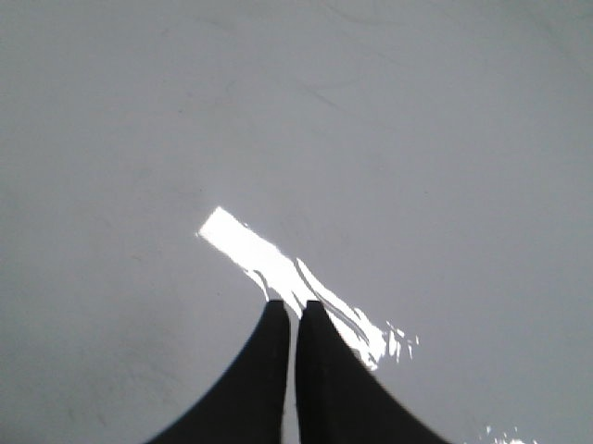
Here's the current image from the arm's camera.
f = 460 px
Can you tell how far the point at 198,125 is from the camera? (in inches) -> It's roughly 10.6 inches from the lens.
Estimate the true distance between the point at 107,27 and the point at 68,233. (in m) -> That's roughly 0.125 metres.
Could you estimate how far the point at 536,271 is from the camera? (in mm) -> It's 317 millimetres away.
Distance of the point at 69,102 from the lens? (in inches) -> Estimated at 9.5 inches.
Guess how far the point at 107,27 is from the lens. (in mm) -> The camera is 267 millimetres from the point at 107,27.
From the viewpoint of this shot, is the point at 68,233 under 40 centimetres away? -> Yes
